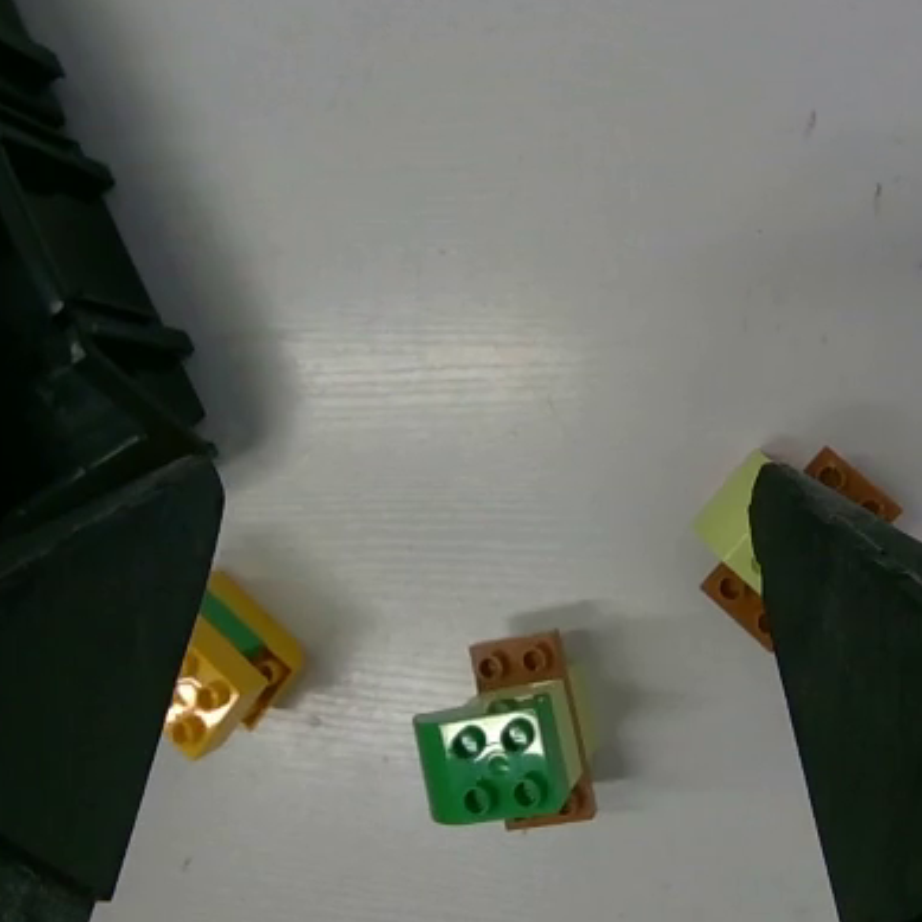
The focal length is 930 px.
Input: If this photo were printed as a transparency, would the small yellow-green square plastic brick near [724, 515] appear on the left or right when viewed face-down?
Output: Left.
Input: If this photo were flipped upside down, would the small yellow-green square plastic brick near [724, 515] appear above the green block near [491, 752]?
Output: No.
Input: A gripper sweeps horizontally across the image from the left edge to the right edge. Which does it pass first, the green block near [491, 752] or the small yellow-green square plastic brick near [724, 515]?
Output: The green block.
